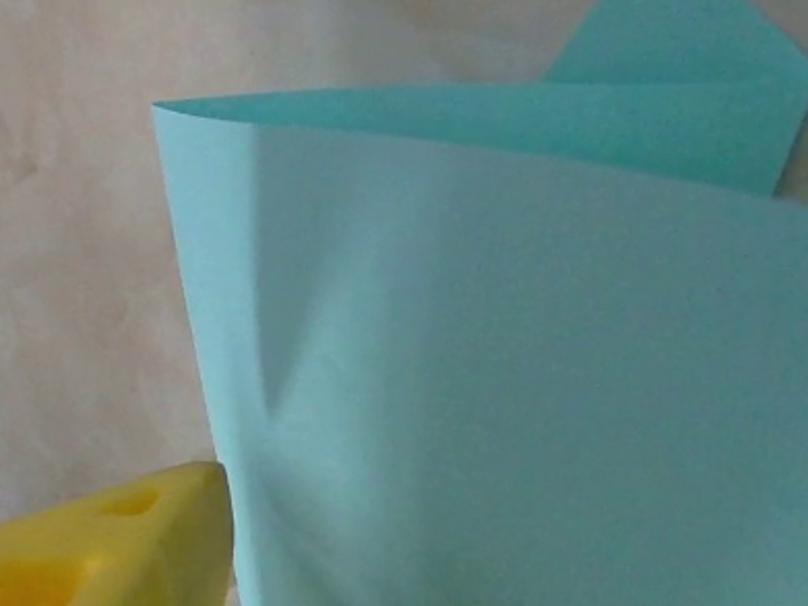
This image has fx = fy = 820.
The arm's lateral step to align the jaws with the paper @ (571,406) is 15 millimetres to the right.
